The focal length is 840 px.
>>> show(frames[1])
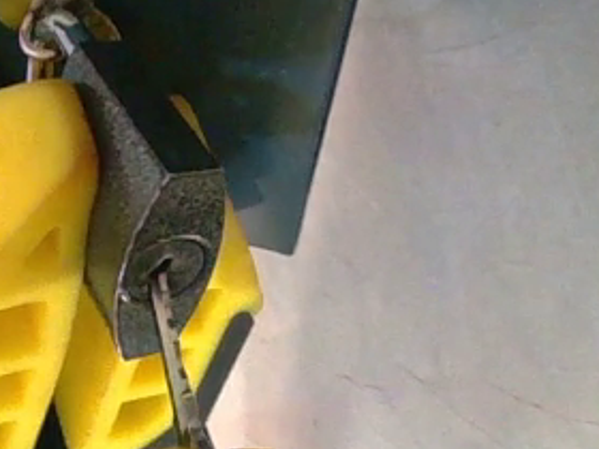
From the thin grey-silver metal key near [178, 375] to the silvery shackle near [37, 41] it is 5.1 centimetres.
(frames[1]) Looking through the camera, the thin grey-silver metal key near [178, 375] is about 10.1 centimetres away.
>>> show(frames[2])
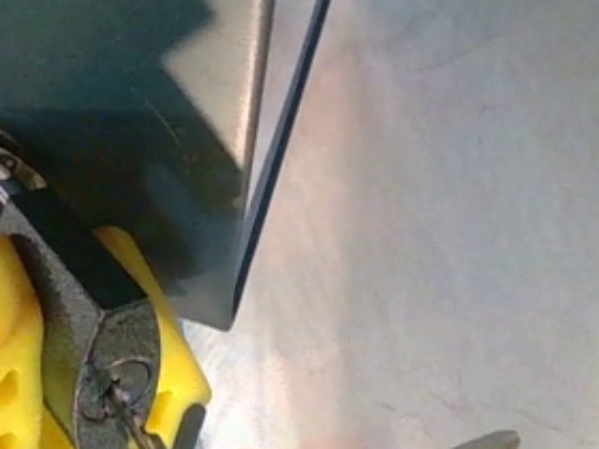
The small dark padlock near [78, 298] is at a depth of 10.7 centimetres.
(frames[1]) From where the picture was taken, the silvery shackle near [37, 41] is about 11.5 centimetres away.
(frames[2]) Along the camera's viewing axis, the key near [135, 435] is 12.6 centimetres out.
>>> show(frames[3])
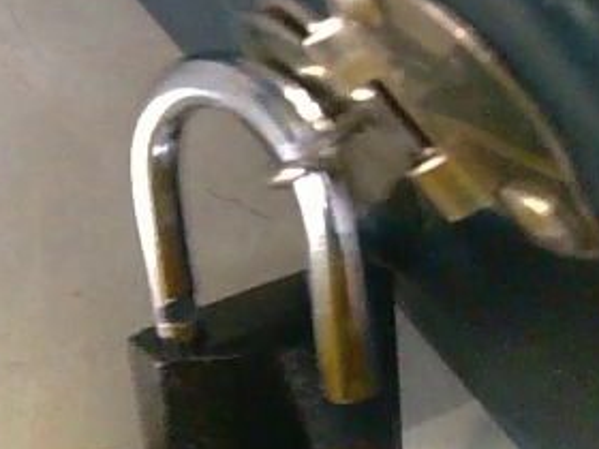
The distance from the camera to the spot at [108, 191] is 10.4 centimetres.
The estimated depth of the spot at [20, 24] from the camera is 10.0 centimetres.
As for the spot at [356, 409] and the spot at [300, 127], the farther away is the spot at [356, 409].
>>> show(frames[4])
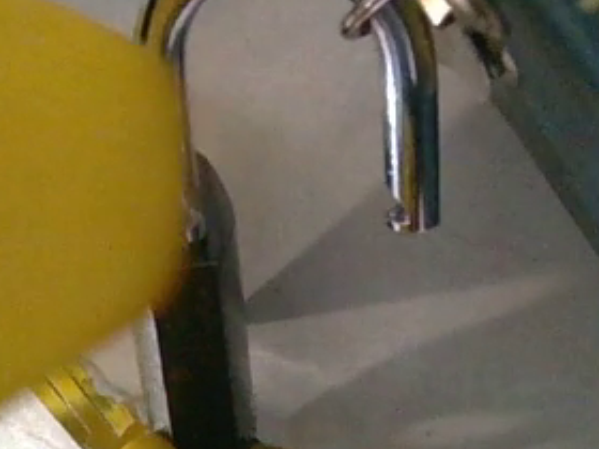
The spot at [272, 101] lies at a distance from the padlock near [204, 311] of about 4.2 centimetres.
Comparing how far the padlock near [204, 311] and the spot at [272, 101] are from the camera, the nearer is the padlock near [204, 311].
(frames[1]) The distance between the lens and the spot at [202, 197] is 9.8 centimetres.
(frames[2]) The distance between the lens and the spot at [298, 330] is 37.1 centimetres.
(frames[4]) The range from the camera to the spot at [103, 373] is 12.1 centimetres.
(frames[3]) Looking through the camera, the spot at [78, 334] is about 10.3 centimetres away.
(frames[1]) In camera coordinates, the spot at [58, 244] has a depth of 10.3 centimetres.
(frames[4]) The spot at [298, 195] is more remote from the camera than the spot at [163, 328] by 3.1 centimetres.
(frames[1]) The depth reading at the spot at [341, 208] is 29.3 centimetres.
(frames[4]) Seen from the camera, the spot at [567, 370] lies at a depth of 10.9 centimetres.
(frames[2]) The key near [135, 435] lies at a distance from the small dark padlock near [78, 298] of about 3.0 centimetres.
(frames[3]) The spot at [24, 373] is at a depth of 10.2 centimetres.
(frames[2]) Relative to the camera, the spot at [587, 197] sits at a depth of 17.7 centimetres.
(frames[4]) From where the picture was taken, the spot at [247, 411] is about 9.3 centimetres away.
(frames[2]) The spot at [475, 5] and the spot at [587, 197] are 5.3 centimetres apart.
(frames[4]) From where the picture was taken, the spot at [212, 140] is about 11.9 centimetres away.
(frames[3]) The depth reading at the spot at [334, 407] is 9.0 centimetres.
